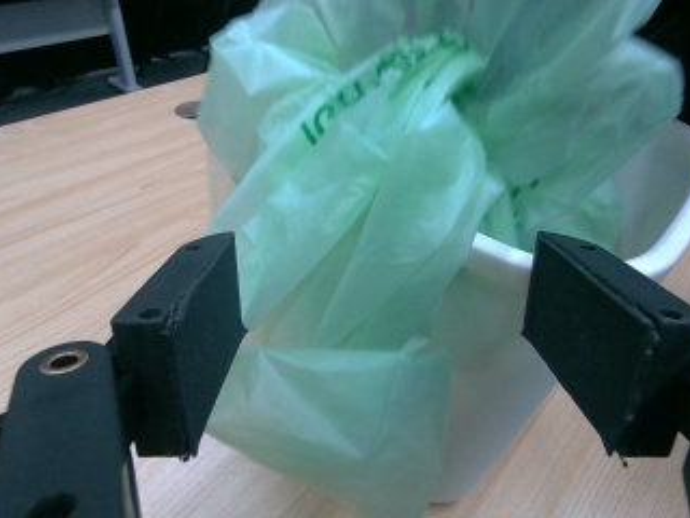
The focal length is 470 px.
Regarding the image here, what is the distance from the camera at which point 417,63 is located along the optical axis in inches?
4.87

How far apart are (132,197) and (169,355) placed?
34.1 centimetres

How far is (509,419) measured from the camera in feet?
0.568

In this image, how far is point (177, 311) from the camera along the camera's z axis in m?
0.075

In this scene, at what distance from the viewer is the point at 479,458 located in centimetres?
18.9

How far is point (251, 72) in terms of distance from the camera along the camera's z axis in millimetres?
155

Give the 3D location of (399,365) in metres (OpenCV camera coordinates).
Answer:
(0.014, 0.027, 0.117)

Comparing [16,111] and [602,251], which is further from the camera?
[16,111]

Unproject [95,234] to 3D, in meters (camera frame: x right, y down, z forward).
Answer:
(-0.180, -0.018, 0.338)

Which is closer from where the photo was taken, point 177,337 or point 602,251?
point 177,337

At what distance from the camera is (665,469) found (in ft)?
0.767

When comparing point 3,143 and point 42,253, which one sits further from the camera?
point 3,143

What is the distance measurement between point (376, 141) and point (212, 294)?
0.172 ft

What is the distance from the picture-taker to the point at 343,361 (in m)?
0.119

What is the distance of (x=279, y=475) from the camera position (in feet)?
0.714

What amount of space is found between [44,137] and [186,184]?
0.164 metres

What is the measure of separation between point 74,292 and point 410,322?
0.257 m
